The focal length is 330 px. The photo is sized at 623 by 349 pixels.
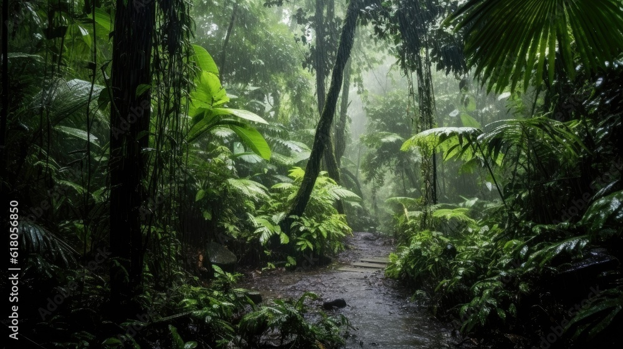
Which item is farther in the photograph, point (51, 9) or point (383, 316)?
point (383, 316)

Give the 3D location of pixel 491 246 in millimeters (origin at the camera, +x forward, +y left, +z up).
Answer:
(4035, -2178, -872)

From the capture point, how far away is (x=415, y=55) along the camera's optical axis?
5.77 meters

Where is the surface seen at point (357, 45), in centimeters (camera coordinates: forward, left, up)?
(1658, -231, 640)

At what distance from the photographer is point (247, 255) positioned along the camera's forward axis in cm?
605

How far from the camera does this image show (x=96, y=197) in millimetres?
3393

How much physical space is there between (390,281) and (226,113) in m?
3.56

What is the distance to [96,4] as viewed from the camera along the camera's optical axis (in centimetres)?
267

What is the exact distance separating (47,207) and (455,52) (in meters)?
6.27

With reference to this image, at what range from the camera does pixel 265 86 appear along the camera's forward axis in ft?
38.4

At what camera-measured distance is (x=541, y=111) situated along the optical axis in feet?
15.4

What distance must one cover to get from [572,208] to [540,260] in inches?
36.4

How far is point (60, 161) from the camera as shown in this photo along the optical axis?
360 cm

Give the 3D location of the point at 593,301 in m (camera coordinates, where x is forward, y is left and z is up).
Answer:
(2.16, -1.83, -0.83)

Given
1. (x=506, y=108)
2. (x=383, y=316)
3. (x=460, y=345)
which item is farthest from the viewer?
(x=506, y=108)

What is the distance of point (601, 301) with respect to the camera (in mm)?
2102

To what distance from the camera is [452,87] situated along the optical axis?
856 inches

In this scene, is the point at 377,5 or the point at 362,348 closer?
the point at 362,348

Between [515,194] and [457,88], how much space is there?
1884 centimetres

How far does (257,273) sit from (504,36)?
4.91 meters

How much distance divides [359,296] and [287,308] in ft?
6.62

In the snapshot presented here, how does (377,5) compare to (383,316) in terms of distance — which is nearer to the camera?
(383,316)

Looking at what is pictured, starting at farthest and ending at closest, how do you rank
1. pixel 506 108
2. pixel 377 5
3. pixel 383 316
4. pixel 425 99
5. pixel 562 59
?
1. pixel 506 108
2. pixel 377 5
3. pixel 425 99
4. pixel 383 316
5. pixel 562 59
